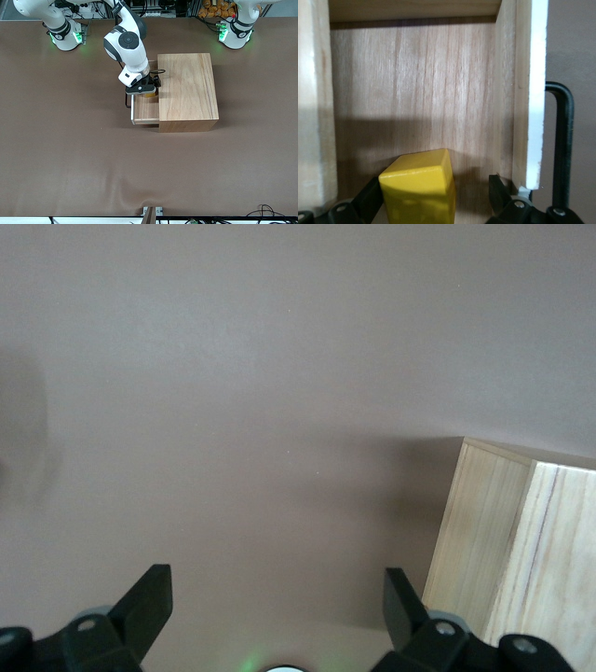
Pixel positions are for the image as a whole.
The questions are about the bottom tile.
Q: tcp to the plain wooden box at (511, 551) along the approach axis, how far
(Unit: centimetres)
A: Roughly 29.5 centimetres
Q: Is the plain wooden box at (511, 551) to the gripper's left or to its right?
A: Right
